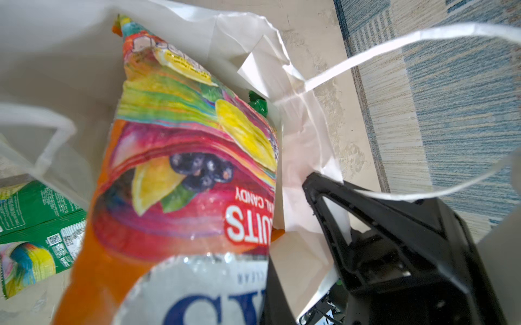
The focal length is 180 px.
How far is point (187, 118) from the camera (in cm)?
7.1
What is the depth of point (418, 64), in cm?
41.5
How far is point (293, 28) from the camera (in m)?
0.437
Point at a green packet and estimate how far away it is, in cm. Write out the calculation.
Location: (38, 249)
Endpoints: (35, 225), (51, 275)
Size in the image = sqrt((51 - 35)^2 + (275 - 225)^2) = 52 px
Physical size ≈ 7.0 cm
Depth = focal length * physical size / size in the image = 180 * 7.0 / 52 = 24.2 cm
